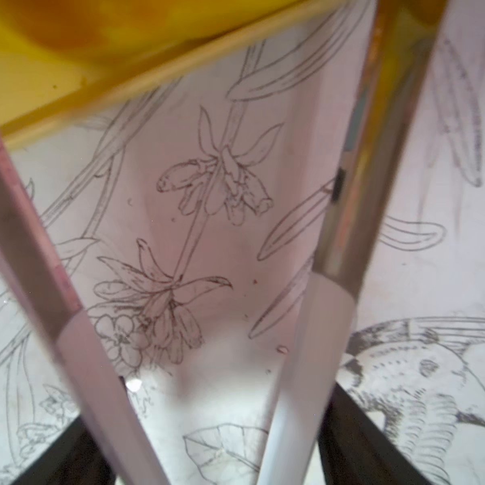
- Gripper pointing at the yellow tray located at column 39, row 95 with under 2 inches of offset from its axis? Answer yes or no.
= No.
- How far is the yellow tray beyond where the jaws currently end, along the gripper axis? (Unit: inches) Just the number.
= 1.2
